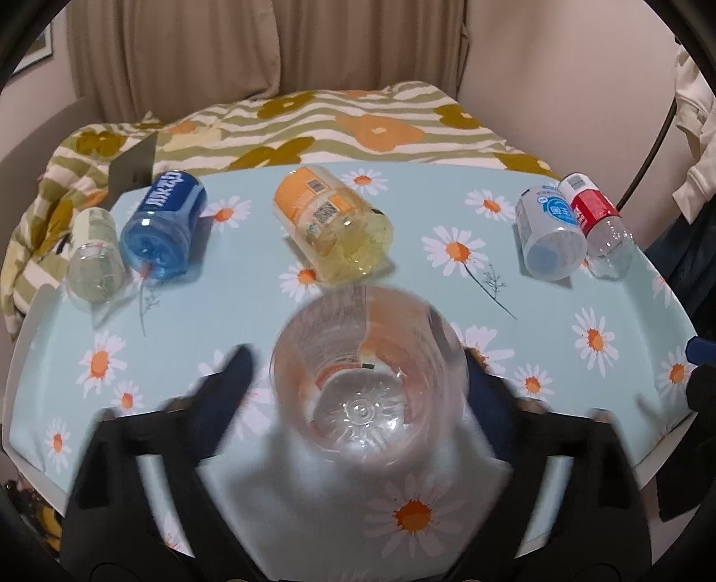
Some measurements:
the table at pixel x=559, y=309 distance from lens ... 19 centimetres
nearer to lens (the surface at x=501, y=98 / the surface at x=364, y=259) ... the surface at x=364, y=259
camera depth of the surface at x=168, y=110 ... 110 centimetres
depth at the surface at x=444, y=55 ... 111 centimetres
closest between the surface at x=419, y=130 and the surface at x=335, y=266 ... the surface at x=335, y=266
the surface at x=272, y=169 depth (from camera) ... 31 centimetres
